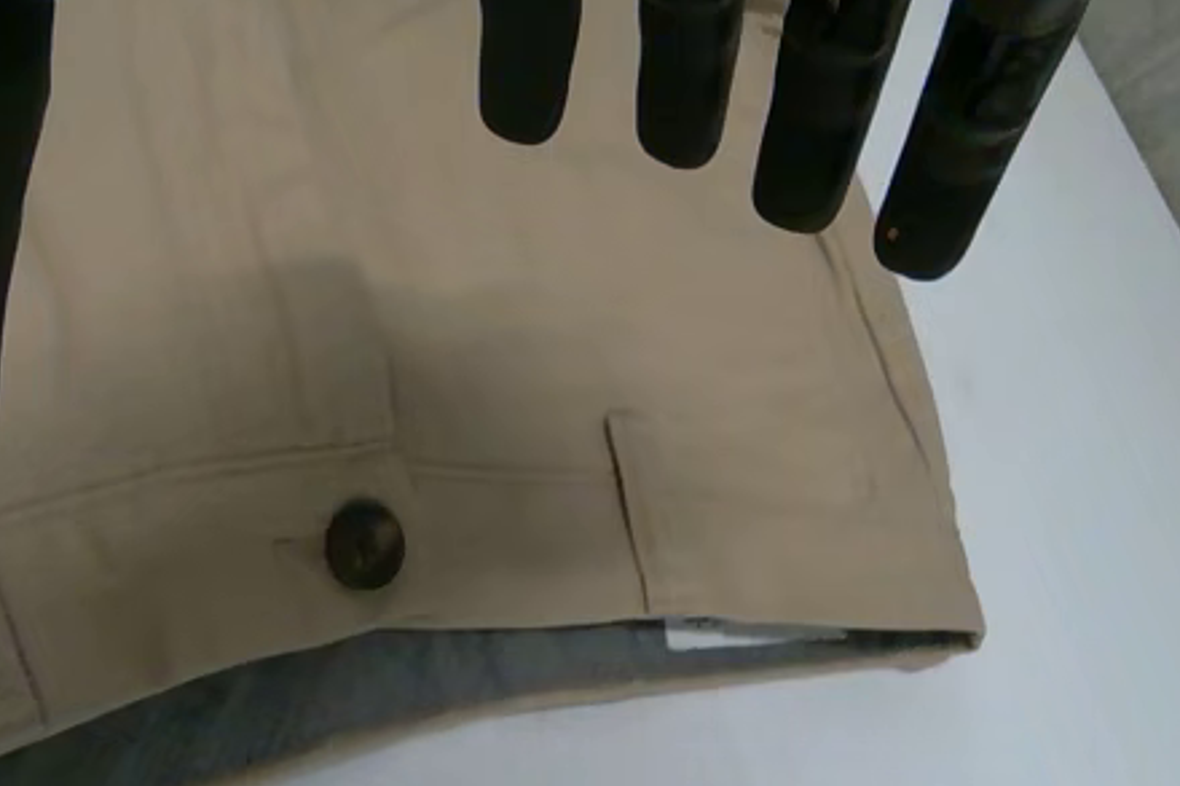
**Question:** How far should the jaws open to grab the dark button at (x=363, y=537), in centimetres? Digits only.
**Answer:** 1.7

